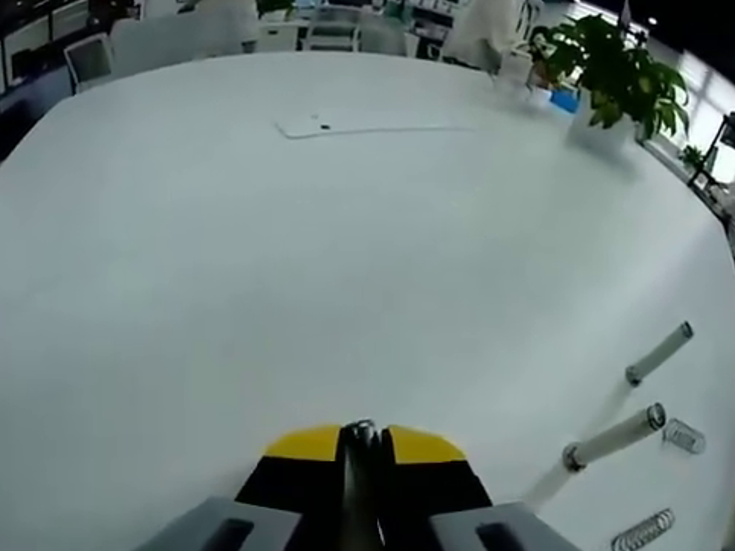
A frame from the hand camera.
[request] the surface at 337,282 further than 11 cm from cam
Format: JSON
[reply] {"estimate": true}
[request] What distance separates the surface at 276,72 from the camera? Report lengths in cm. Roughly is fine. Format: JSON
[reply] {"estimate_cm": 52}
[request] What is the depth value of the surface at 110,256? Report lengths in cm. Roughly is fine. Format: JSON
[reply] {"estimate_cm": 16}
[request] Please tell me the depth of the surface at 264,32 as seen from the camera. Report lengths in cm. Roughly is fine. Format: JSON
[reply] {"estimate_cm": 196}
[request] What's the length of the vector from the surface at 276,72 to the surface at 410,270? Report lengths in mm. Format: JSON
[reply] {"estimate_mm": 544}
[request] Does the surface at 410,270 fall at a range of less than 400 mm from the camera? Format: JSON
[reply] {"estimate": true}
